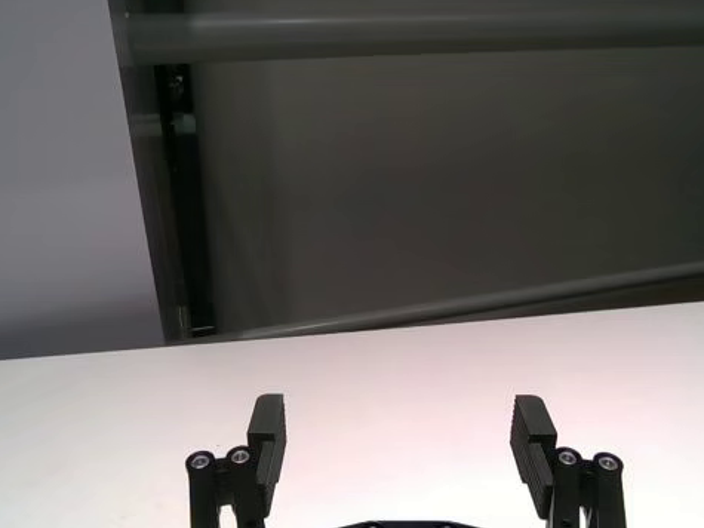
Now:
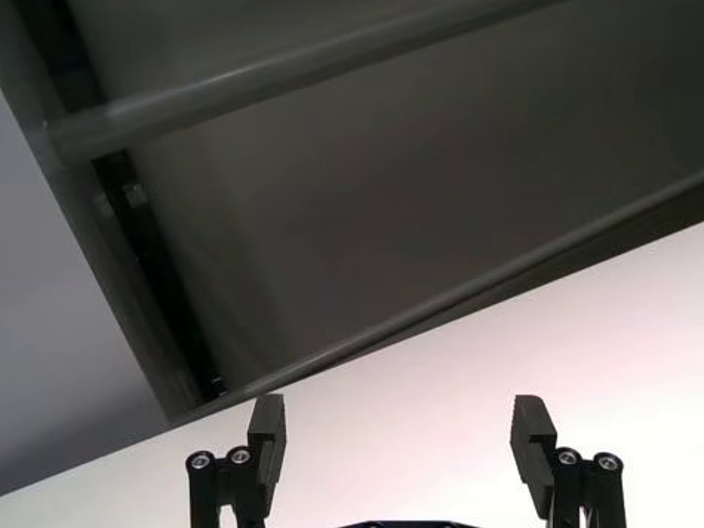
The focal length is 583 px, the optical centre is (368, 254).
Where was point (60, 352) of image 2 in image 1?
[81, 240]
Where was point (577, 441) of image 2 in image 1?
hidden
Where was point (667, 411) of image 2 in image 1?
[678, 464]
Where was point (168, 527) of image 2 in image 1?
[146, 436]
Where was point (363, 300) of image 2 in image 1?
[376, 284]
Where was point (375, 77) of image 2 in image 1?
[451, 70]
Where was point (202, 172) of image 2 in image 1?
[257, 114]
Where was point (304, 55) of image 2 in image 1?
[394, 23]
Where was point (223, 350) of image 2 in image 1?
[227, 293]
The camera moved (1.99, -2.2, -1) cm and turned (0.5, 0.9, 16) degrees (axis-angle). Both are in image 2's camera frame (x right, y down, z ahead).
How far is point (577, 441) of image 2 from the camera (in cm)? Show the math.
In image 1: hidden, so can't triangulate
Estimated depth ≈ 32.2 cm
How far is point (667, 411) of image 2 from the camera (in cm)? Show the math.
In image 1: (678, 464)
Lens distortion: small
With the camera's turn undone = (678, 464) rotated by (-0.5, -0.9, -16) degrees = (713, 376)
Shift in x = 713 − 667 = 46 px
Pixels from centre = 713 − 368 = 345 px
Depth = (focal length × move right − pixels from centre × move ahead) / shift = (583 × 1.99 − 345 × (-1)) / 46 = (1160.17 − (-345)) / 46 = 1505.17 / 46 = 32.7 cm
